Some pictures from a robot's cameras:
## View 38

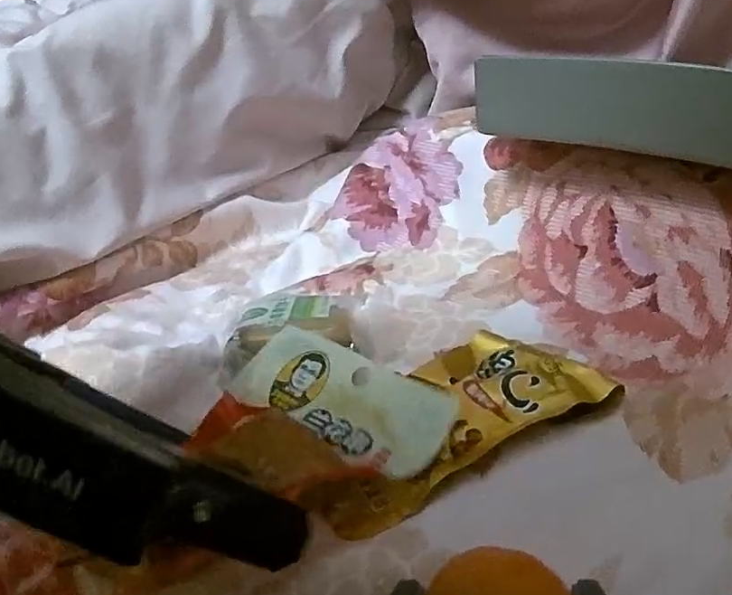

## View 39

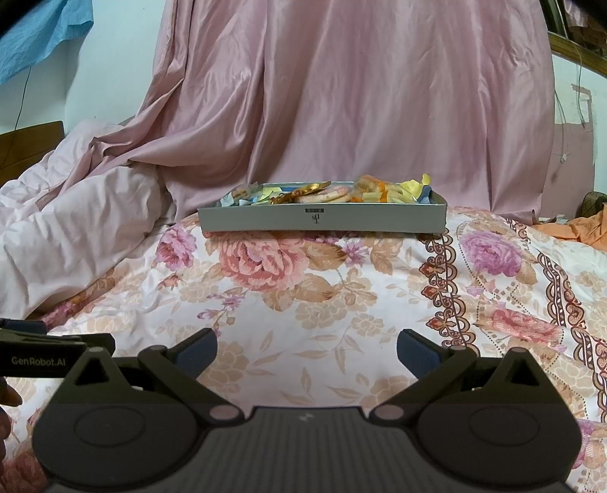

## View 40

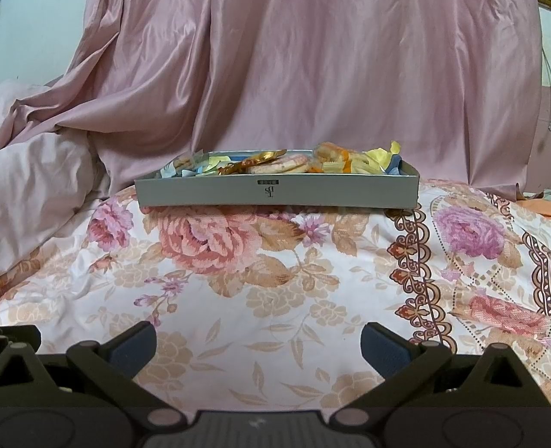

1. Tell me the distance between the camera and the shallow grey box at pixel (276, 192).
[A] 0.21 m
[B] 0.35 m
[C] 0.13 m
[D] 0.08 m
[B] 0.35 m
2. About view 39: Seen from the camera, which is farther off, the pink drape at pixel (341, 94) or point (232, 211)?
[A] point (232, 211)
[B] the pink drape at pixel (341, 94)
[B] the pink drape at pixel (341, 94)
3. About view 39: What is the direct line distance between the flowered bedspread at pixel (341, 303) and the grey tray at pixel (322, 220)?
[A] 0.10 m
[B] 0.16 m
[A] 0.10 m
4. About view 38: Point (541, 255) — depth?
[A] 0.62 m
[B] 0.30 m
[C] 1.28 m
[B] 0.30 m
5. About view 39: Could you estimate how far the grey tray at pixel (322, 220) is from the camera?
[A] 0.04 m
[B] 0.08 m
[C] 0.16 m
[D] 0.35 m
[D] 0.35 m
